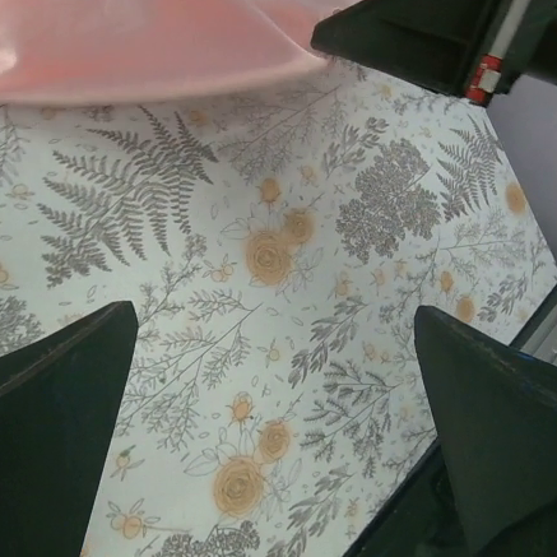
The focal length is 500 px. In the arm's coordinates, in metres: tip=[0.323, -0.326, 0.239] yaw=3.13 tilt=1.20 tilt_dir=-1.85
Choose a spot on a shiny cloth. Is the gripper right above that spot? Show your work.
Shiny cloth: pixel (37, 24)
Going straight down, the gripper lands at: (91, 346)
Offset right in the picture: about -0.057 m
Offset up in the picture: about 0.202 m
Picture right, in the arm's axes = (cos(yaw), sin(yaw)) = (cos(3.13), sin(3.13)) = (-1.000, 0.012)
Picture up, in the arm's axes = (-sin(yaw), cos(yaw)) = (-0.012, -1.000)
Move = offset right * picture right + offset up * picture up = -0.057 * (-1.000, 0.012) + 0.202 * (-0.012, -1.000) = (0.055, -0.203) m
New position = tip + move = (0.323, -0.326) + (0.055, -0.203) = (0.378, -0.529) m
Length of the move = sqrt(0.055^2 + (-0.203)^2) = 0.210 m
Lined up (within 0.02 m)? 0.210 >= 0.02, so no
